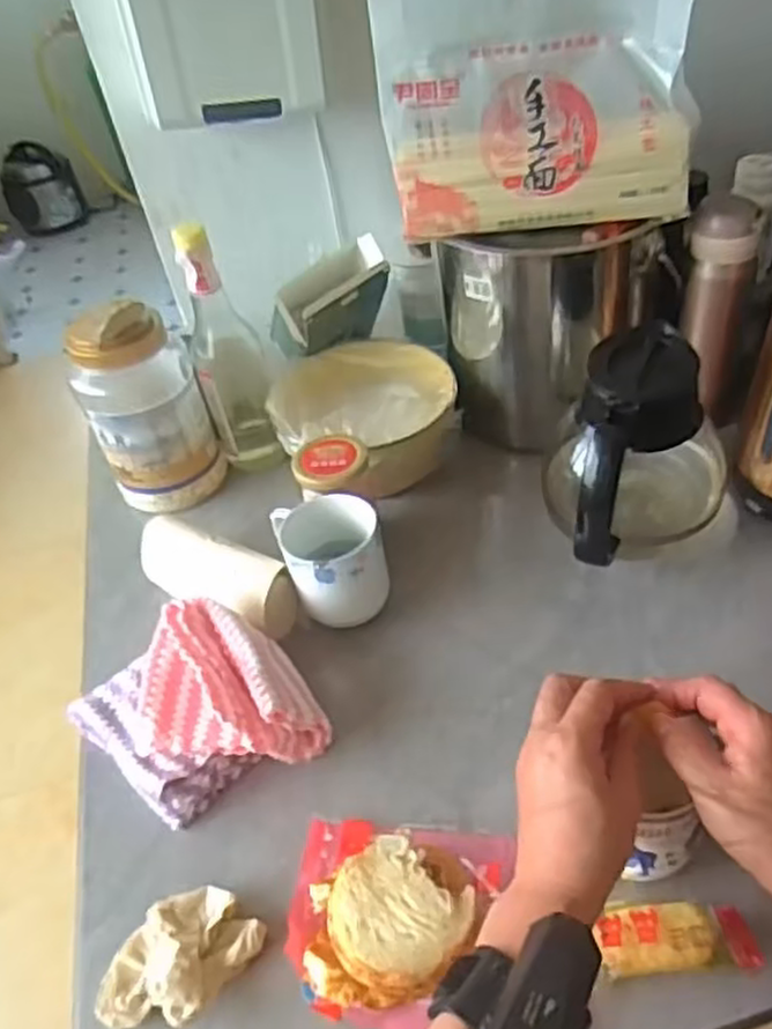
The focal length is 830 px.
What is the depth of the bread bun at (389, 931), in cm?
51.8
